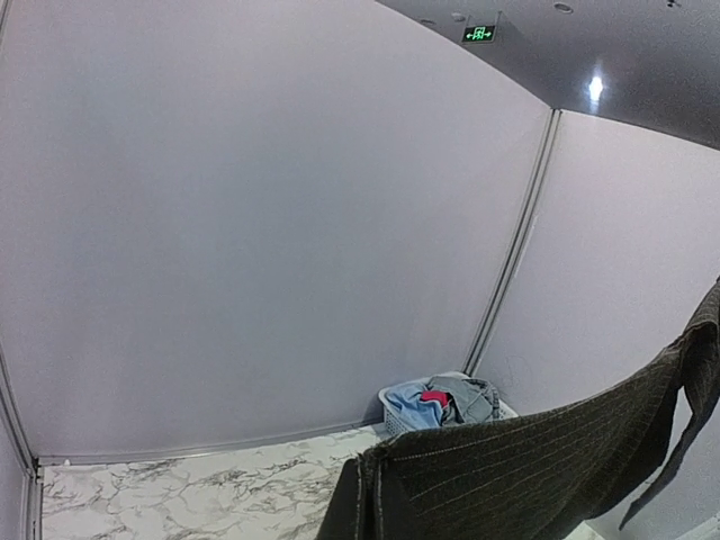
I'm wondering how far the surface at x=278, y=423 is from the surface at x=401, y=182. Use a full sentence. The actual distance between the surface at x=401, y=182 and the surface at x=278, y=423 is close to 0.604 metres.
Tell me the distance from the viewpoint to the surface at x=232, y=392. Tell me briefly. The scene depth at the surface at x=232, y=392 is 0.727 metres.
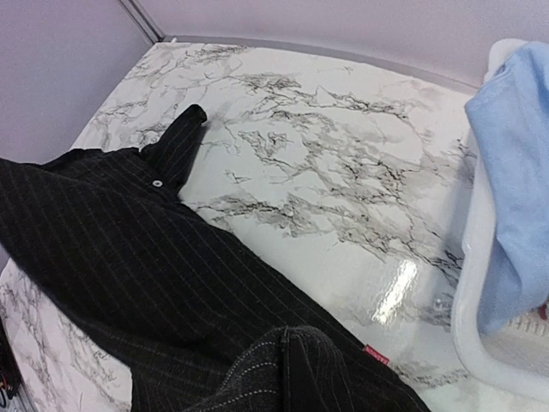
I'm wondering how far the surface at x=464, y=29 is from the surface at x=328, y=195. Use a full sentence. The actual distance between the surface at x=328, y=195 and the surface at x=464, y=29 is close to 0.241 metres.
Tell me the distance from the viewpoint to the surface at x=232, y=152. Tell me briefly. The scene depth at the surface at x=232, y=152 is 0.352 metres.
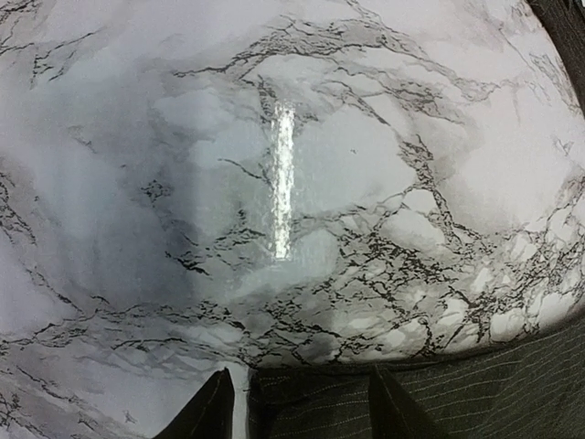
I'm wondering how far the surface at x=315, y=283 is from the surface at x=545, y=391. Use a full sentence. The actual distance between the surface at x=545, y=391 and the surface at x=315, y=283 is close to 0.238 metres.
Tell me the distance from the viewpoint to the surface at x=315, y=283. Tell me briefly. The scene depth at the surface at x=315, y=283 is 0.118 metres.
